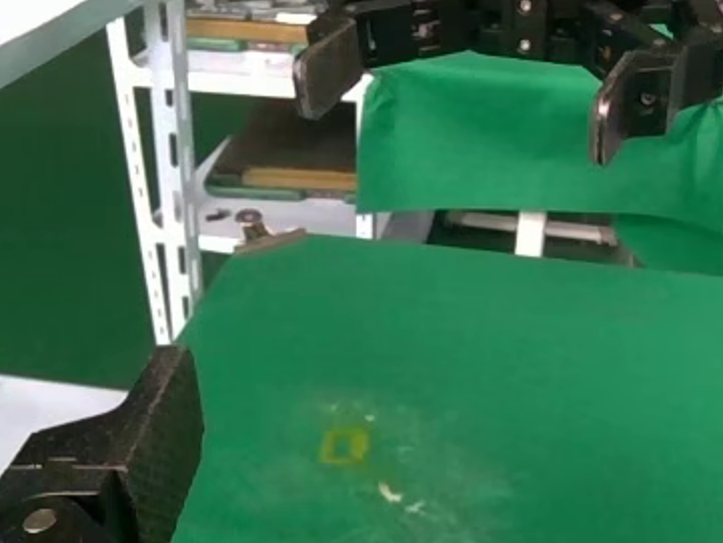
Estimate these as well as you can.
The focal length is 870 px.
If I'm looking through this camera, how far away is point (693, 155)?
Depth: 133.3 centimetres.
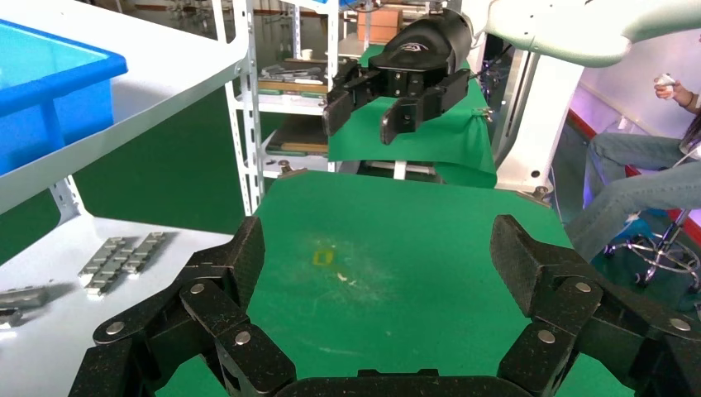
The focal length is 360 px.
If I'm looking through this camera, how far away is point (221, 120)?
Depth: 326.2 centimetres.
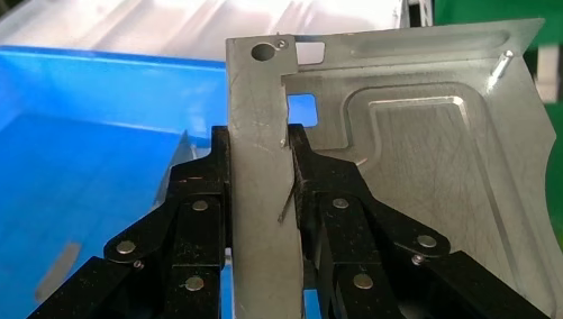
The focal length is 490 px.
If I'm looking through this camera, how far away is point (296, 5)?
Depth: 57.5 centimetres.
